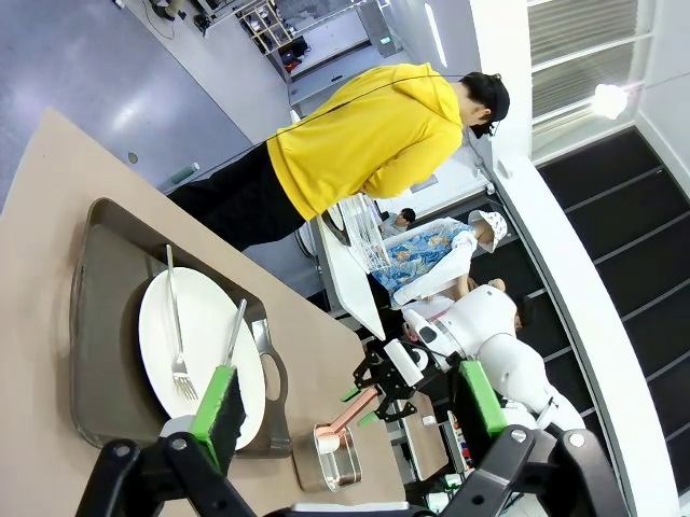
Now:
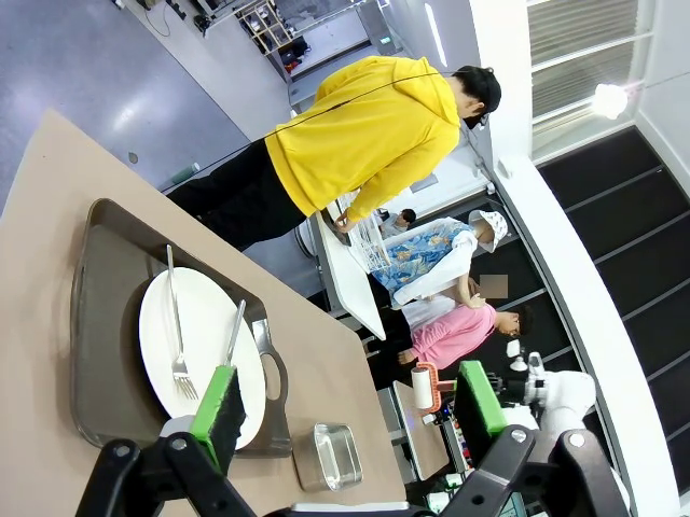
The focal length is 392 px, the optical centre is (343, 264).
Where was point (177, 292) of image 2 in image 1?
[177, 292]
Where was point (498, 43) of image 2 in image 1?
[498, 43]
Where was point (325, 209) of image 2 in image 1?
[325, 211]
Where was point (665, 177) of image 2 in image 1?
[665, 177]
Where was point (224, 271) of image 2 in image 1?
[224, 272]
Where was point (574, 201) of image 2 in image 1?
[574, 202]
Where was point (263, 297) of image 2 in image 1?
[263, 298]
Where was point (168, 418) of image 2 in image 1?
[168, 418]
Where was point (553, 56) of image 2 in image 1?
[554, 56]
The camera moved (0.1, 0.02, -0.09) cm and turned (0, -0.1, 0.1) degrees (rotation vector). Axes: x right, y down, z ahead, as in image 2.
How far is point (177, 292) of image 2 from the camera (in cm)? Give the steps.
Match in image 1: (177, 292)
Lens distortion: too large to triangulate
Estimated depth: about 50.1 cm
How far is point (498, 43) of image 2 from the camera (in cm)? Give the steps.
Match in image 1: (498, 43)
Lens distortion: too large to triangulate
Estimated depth: about 266.8 cm
